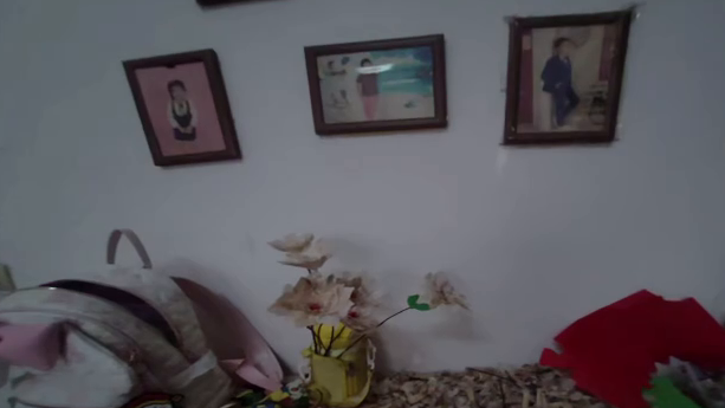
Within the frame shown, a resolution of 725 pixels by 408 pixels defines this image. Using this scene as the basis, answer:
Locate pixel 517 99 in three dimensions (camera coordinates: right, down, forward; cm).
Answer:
(22.3, -19.0, 56.4)

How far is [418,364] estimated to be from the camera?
60.5cm

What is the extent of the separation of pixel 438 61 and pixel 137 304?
64.7cm

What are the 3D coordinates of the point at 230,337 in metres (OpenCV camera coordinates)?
(-0.240, 0.322, 0.653)

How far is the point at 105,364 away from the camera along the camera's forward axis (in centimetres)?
42.7

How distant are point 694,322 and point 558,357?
0.769 ft

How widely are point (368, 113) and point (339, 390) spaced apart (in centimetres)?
57.0

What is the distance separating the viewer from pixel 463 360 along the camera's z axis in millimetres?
582

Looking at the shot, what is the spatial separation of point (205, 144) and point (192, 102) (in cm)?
8.3

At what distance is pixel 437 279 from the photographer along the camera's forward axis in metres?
0.475

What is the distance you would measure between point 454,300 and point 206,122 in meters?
0.541

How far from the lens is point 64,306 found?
47.4cm

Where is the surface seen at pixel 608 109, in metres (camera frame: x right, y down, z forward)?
(0.342, -0.171, 0.528)

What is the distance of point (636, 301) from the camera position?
50.0cm

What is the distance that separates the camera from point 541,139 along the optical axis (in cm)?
55.3

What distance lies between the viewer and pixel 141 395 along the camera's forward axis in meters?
0.457

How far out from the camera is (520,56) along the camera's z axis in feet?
1.851
